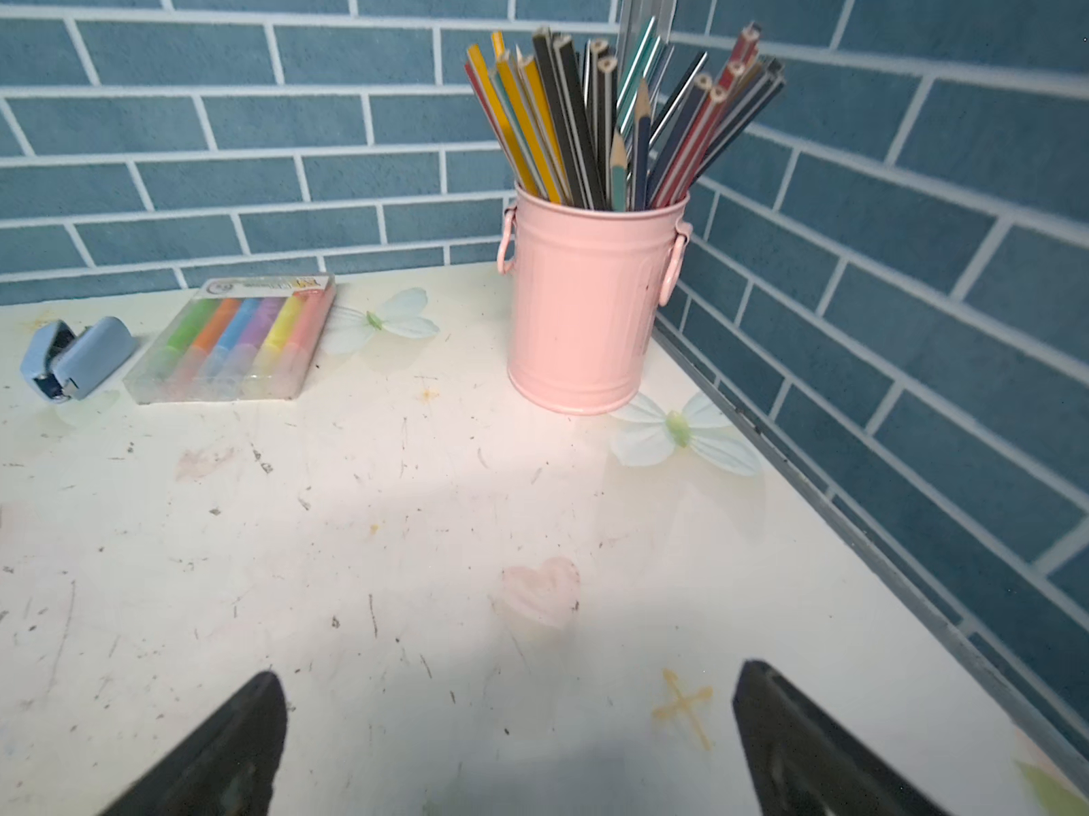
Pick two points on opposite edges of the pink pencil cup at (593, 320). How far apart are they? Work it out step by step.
Real size: about 11.7 cm
Endpoints: (591, 415), (596, 211)
Size in the image = sqrt((596 - 591)^2 + (415 - 211)^2) = 204 px
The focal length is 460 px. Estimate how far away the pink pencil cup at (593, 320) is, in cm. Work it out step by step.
Depth = focal length * real size / size in the image = 460 * 11.7 / 204 = 26.4 cm
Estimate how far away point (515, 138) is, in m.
0.234
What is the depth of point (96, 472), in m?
0.250
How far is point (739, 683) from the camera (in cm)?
9.2
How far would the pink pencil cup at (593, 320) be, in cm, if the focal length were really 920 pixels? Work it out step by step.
Depth = focal length * real size / size in the image = 920 * 11.7 / 204 = 52.8 cm
